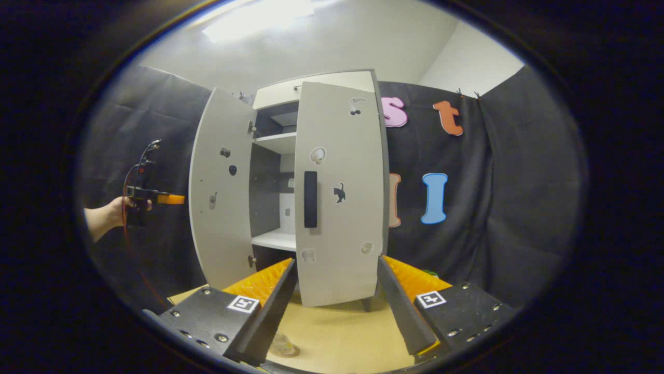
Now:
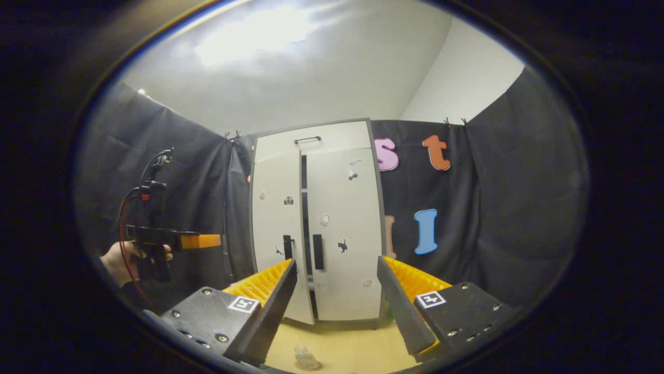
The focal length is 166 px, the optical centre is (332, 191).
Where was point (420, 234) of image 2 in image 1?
[428, 200]
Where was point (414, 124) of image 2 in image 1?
[425, 89]
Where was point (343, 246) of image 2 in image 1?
[340, 193]
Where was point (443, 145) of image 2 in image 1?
[455, 112]
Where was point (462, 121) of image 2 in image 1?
[476, 95]
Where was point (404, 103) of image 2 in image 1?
[417, 76]
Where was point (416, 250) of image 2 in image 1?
[422, 218]
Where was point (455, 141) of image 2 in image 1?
[467, 110]
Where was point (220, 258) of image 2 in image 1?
hidden
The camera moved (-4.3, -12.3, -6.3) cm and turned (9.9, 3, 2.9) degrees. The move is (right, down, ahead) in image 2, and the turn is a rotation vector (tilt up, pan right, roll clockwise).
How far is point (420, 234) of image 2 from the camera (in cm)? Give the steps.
In image 1: (428, 200)
Lens distortion: too large to triangulate
Depth by eye: about 86.6 cm
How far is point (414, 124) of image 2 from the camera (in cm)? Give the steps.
In image 1: (425, 89)
Lens distortion: too large to triangulate
Depth by eye: about 101.5 cm
